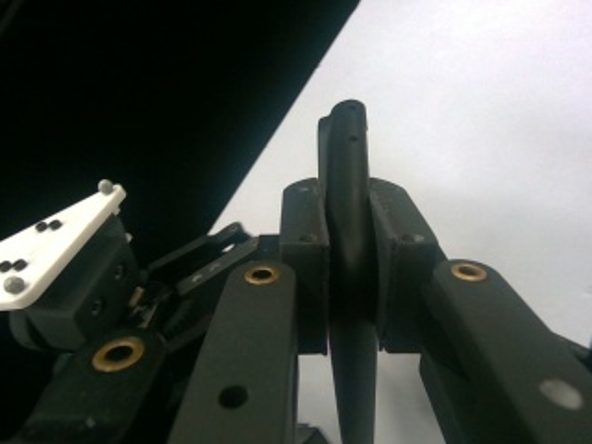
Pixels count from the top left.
What depth would a depth sensor at the camera report for the surface at (444, 63) in centimetres? Answer in a sentence.
The surface at (444, 63) is at a depth of 35.2 cm.
Is the distance from the camera to the surface at (487, 24) smaller than the distance from the camera to the surface at (237, 280)?
no
Between the surface at (209, 289) and the surface at (237, 280), what's the distance in centimetres? Answer in a sentence.
The surface at (237, 280) lies at a distance from the surface at (209, 289) of about 12.5 cm.
Which one is farther, camera-wise: the surface at (209, 289) or the surface at (313, 104)? Answer in a sentence.
Of the surface at (209, 289) and the surface at (313, 104), the more distant from the viewpoint is the surface at (313, 104).
What's the length of the vector from the surface at (444, 63) to the surface at (585, 143) in centimetres? Answer in a sentence.
The distance from the surface at (444, 63) to the surface at (585, 143) is 15.8 cm.
which of the surface at (428, 126) and the surface at (585, 143) does the camera see from farther away
Answer in a sentence.
Between the surface at (428, 126) and the surface at (585, 143), the object deeper in the scene is the surface at (428, 126).
How far is the surface at (313, 104) away from the surface at (487, 24) in centimetres? Answer in a sentence.
The surface at (487, 24) lies at a distance from the surface at (313, 104) of about 21.1 cm.
